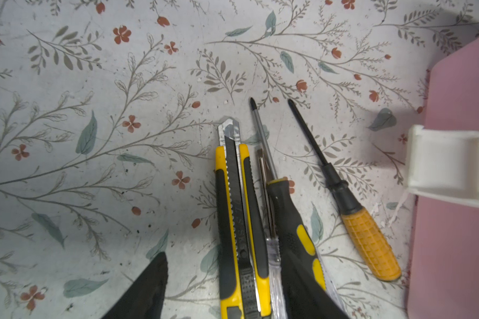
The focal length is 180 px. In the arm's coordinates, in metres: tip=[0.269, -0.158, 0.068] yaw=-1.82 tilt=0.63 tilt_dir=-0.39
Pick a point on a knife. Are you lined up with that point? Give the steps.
Knife: pixel (232, 221)
Spot straight below the gripper: (214, 235)
Error right in the picture ≈ 0.013 m
Error up in the picture ≈ 0.014 m
Picture right, in the arm's axes = (cos(yaw), sin(yaw)) = (cos(-1.82), sin(-1.82)) = (-0.247, -0.969)
Picture up, in the arm's axes = (-sin(yaw), cos(yaw)) = (0.969, -0.247)
Move = error right × picture right + error up × picture up = 0.013 × (-0.247, -0.969) + 0.014 × (0.969, -0.247) = (0.010, -0.016) m
Goal = tip + move = (0.269, -0.158) + (0.010, -0.016) = (0.279, -0.174) m
Distance to move = √(0.010² + (-0.016)²) = 0.019 m
Lined up (within 0.02 m)? 0.019 < 0.02, so yes
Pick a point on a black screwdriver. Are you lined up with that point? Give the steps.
Black screwdriver: pixel (294, 234)
Spot straight below the gripper: (214, 235)
Error right in the picture ≈ 0.054 m
Error up in the picture ≈ 0.006 m
Picture right, in the arm's axes = (cos(yaw), sin(yaw)) = (cos(-1.82), sin(-1.82)) = (-0.247, -0.969)
Picture up, in the arm's axes = (-sin(yaw), cos(yaw)) = (0.969, -0.247)
Move = error right × picture right + error up × picture up = 0.054 × (-0.247, -0.969) + 0.006 × (0.969, -0.247) = (-0.008, -0.054) m
Goal = tip + move = (0.269, -0.158) + (-0.008, -0.054) = (0.261, -0.212) m
Distance to move = √((-0.008)² + (-0.054)²) = 0.055 m
Lined up (within 0.02 m)? 0.055 ≥ 0.02, so no
